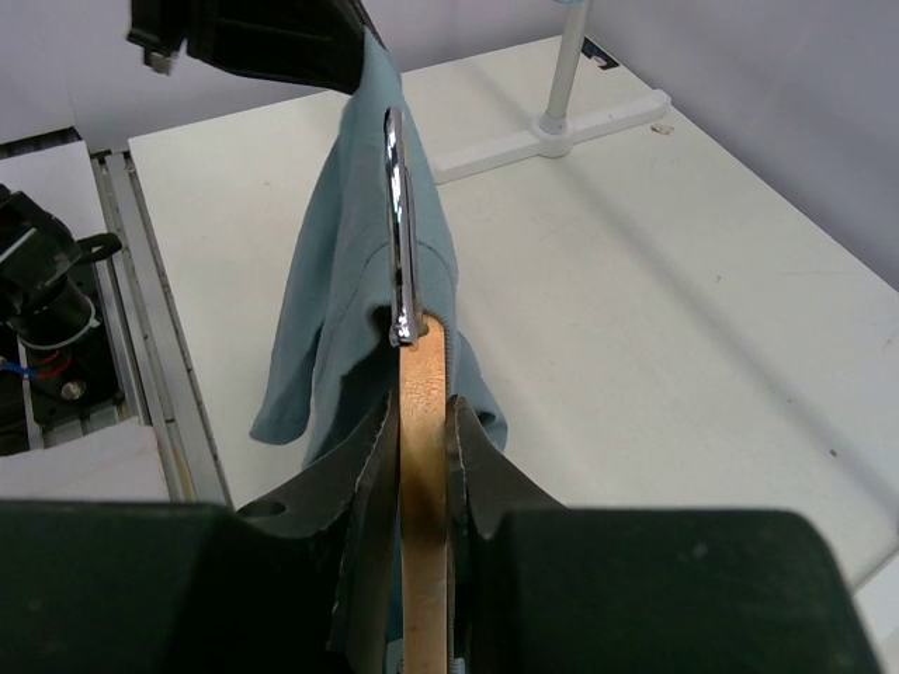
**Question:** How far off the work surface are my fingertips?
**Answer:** I'd estimate 307 mm.

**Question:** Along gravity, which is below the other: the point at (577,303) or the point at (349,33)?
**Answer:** The point at (577,303) is lower.

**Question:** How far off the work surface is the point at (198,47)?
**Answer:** Its height is 322 mm.

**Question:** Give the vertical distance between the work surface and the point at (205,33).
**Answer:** It's 328 mm up.

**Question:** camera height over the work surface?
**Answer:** The camera is at 441 mm.

